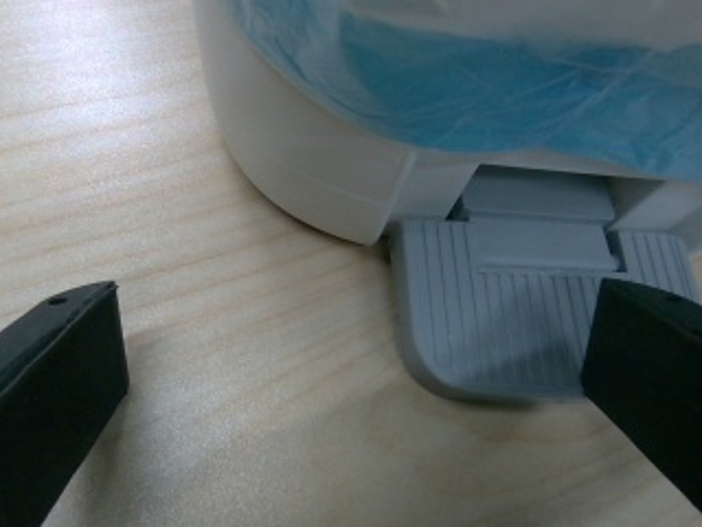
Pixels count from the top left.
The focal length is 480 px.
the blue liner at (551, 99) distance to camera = 6.8 cm
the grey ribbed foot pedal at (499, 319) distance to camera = 9.5 cm
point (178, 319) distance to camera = 10.5 cm
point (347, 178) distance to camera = 9.4 cm
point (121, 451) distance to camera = 9.0 cm
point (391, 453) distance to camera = 10.1 cm
